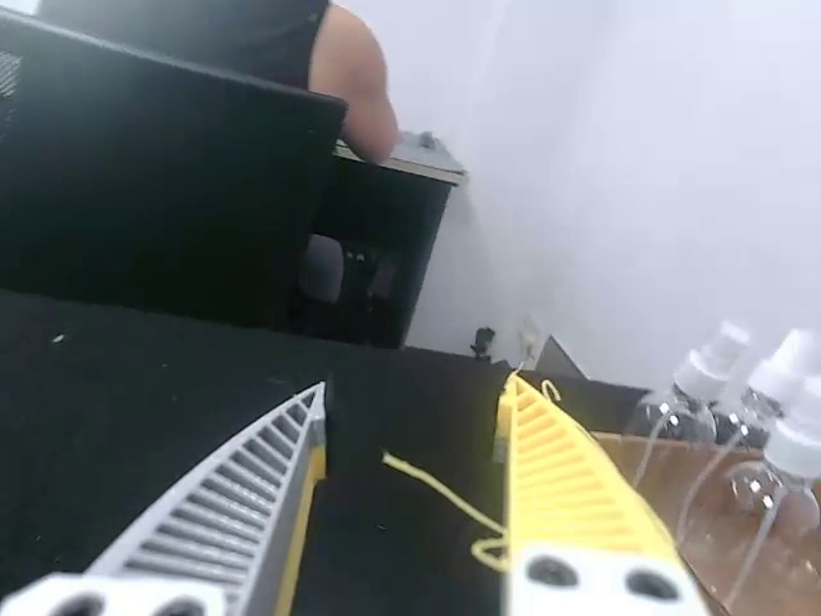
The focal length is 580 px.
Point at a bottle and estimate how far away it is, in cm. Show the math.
Location: (674, 413)
Edges: (668, 387), (715, 434)
Apparent span = sqrt((715 - 668)**2 + (434 - 387)**2) = 66 px
Real span ~ 3.4 cm
Distance = focal length * real span / apparent span = 580 * 3.4 / 66 = 29.9 cm
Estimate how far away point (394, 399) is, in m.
0.436
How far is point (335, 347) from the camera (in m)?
0.490
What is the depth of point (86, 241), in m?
0.701
